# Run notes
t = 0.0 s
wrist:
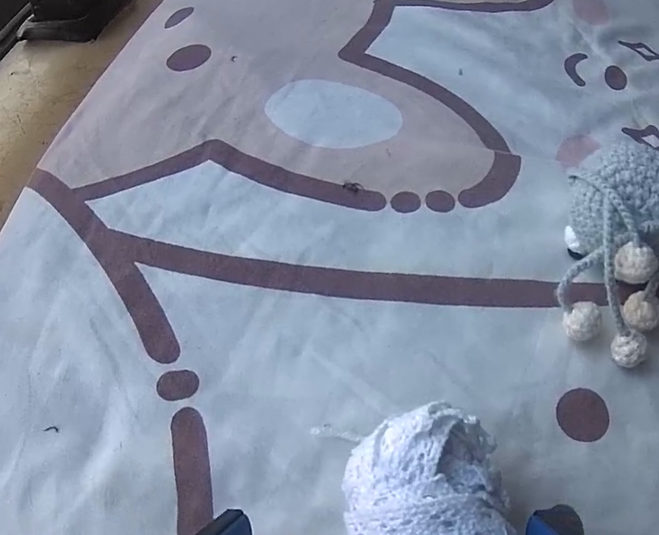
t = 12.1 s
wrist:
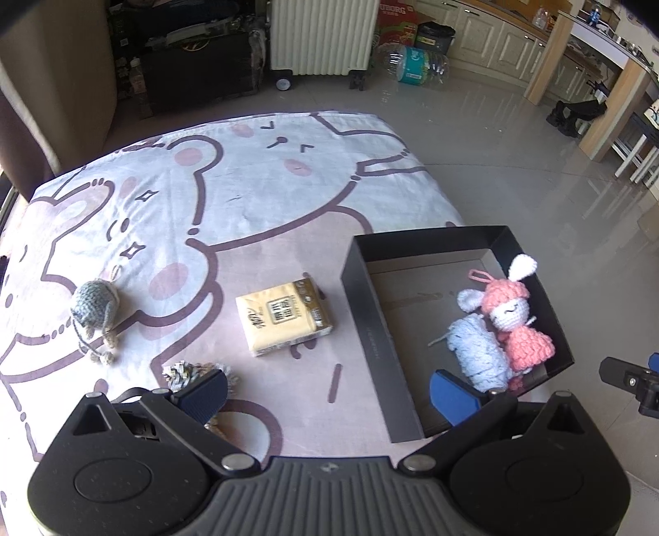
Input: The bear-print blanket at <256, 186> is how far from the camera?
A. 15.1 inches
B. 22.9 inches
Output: A.
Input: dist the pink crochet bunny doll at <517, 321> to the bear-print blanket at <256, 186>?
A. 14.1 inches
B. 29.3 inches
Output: A.
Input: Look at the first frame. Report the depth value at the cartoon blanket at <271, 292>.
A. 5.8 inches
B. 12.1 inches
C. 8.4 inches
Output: C.
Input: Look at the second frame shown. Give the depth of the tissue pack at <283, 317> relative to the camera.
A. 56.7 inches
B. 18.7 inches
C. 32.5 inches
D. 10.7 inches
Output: D.
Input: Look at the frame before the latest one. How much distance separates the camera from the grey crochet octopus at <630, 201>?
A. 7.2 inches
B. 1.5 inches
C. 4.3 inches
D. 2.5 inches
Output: A.
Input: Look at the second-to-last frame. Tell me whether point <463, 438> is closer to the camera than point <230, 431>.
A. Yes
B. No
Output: A.
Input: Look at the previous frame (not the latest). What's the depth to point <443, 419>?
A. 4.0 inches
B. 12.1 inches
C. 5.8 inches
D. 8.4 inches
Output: C.
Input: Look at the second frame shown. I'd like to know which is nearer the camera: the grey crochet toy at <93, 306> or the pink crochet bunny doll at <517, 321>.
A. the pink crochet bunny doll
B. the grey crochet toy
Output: B.
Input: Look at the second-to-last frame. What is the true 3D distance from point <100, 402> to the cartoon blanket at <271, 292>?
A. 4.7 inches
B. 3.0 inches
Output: B.
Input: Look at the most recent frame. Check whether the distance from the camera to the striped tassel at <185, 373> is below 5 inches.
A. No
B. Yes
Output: A.
